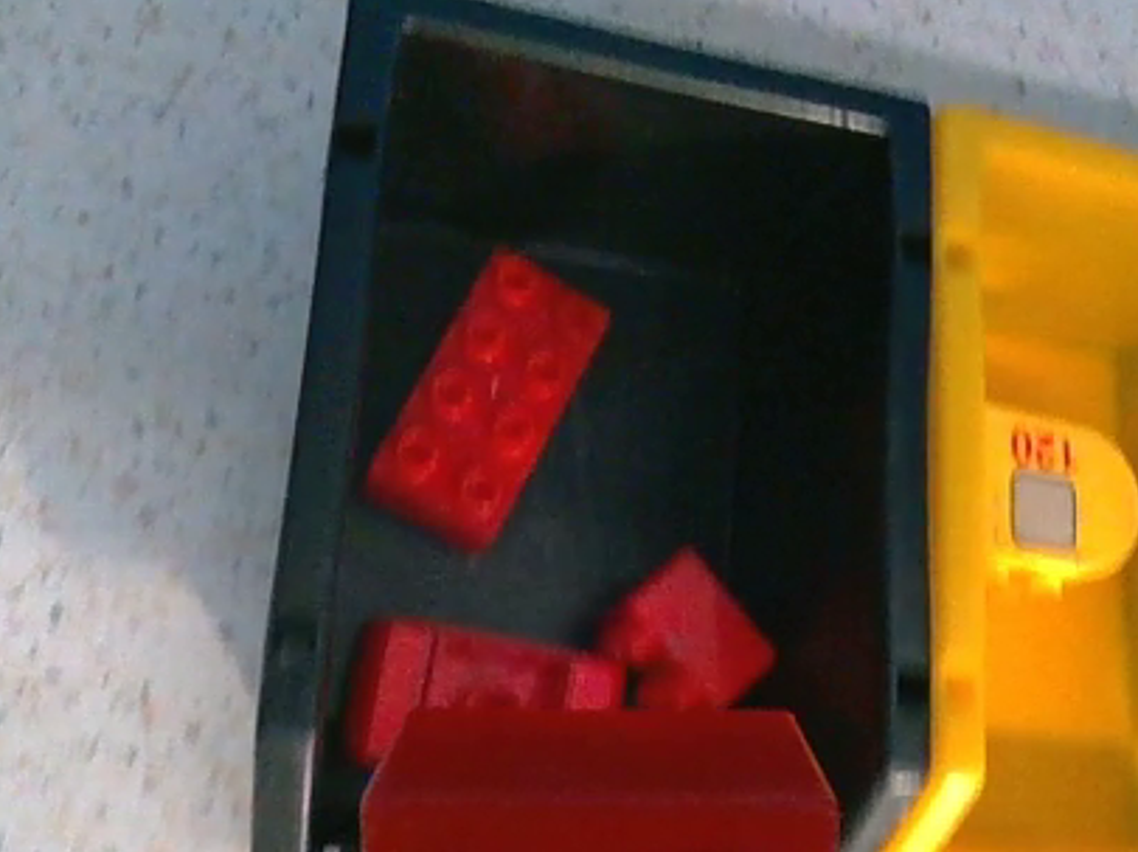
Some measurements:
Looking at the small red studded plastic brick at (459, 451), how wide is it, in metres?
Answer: about 0.031 meters
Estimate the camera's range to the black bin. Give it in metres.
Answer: about 0.255 meters
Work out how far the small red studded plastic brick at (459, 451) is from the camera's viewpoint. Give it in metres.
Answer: about 0.244 meters
